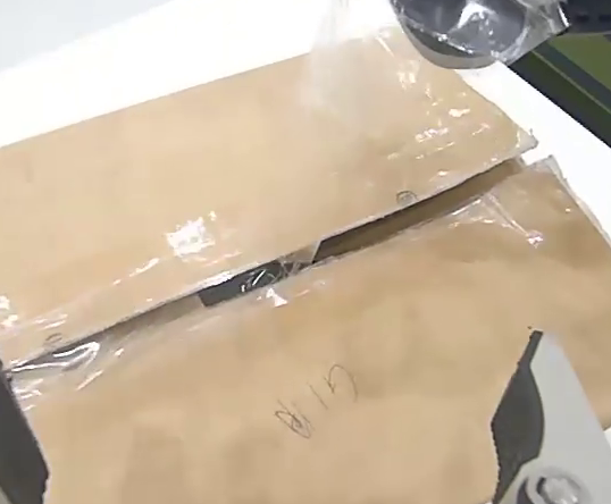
Checking: how far is point (394, 371) from my camera right now?
a: 8.9 cm
b: 22.9 cm
c: 14.2 cm
b
Camera distance of point (155, 495)?
a: 18.8 cm
b: 37.3 cm
a
How far back from the lens is point (90, 282)?
a: 85.5 cm
b: 44.3 cm
c: 11.9 cm
d: 23.0 cm
d
How far apart, point to point, are point (342, 371) and point (528, 485)?
a: 6.8 cm
b: 14.2 cm
b
Point (342, 371) — depth?
a: 14.0 cm
b: 22.6 cm
c: 36.3 cm
d: 8.7 cm
b
